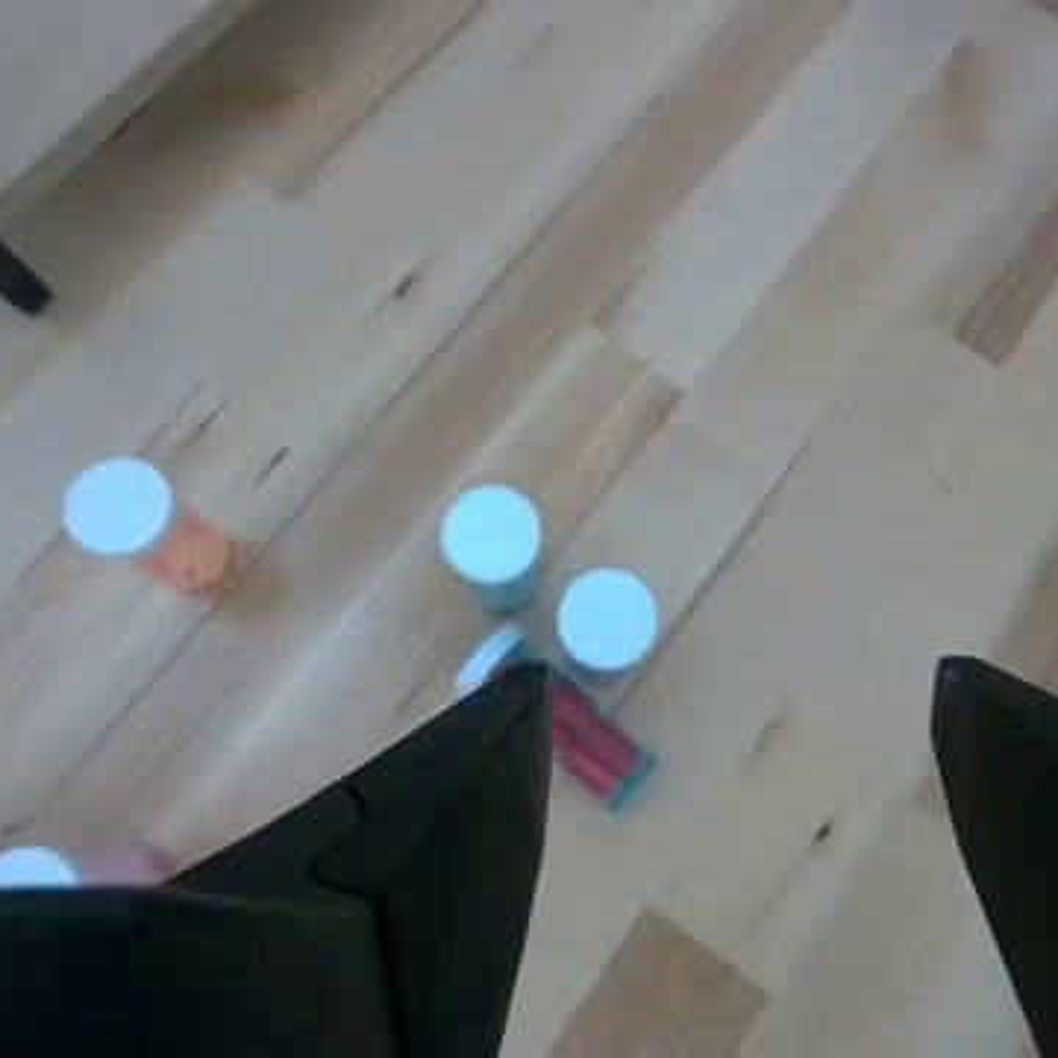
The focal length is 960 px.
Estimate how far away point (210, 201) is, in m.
0.336
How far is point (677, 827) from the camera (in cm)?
29.8
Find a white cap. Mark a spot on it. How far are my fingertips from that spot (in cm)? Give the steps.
Where the fingertips would meet: pixel (744, 705), depth ~ 11.0 cm
White cap: pixel (121, 498), depth ~ 24.5 cm
Ahead = object depth - fingertip depth = 24.5 - 11.0 = 13.5 cm
Right of the fingertips ~ -14.9 cm
Down from the fingertips ~ -3.0 cm
Straight-line distance = sqrt(ahead**2 + right**2 + down**2) = sqrt(13.5**2 + (-14.9)**2 + (-3.0)**2) = 20.3 cm
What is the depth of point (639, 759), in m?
0.292
